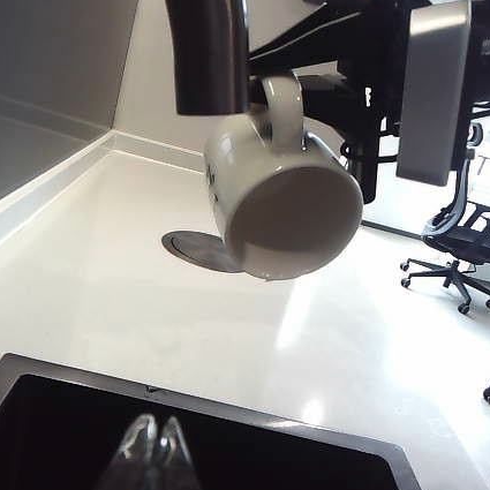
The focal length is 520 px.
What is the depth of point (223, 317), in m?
0.689
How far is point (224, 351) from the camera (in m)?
0.611
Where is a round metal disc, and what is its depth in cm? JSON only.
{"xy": [201, 248], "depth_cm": 90.2}
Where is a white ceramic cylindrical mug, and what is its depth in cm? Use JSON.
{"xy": [287, 204], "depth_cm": 31.9}
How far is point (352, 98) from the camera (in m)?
0.298
